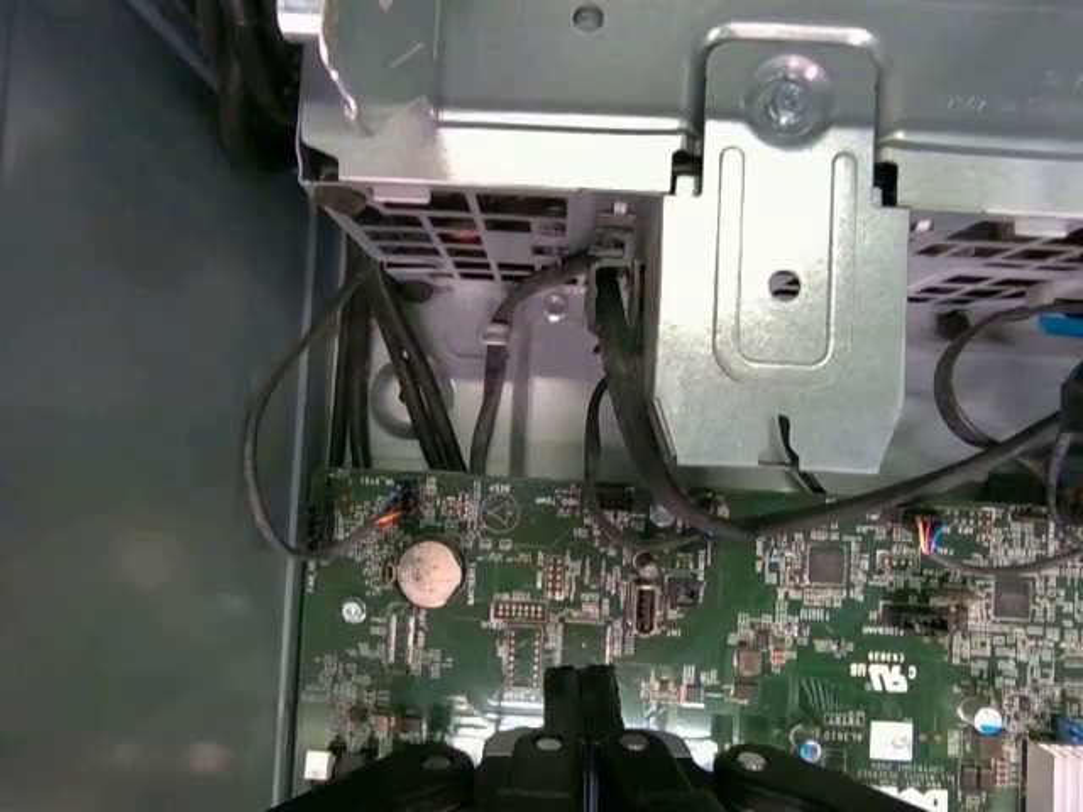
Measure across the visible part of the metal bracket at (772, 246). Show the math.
Physical size ≈ 4.8 cm
Opposite edges: (660, 241), (906, 252)
Size in the image = sqrt((906 - 660)^2 + (252 - 241)^2) = 246 px
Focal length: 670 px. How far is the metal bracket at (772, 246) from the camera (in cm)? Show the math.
Depth = focal length * physical size / size in the image = 670 * 4.8 / 246 = 13.1 cm
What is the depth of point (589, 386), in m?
0.23
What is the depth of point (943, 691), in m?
0.21
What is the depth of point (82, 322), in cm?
11.0
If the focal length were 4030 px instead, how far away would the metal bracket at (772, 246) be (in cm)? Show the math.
Depth = focal length * physical size / size in the image = 4030 * 4.8 / 246 = 78.6 cm
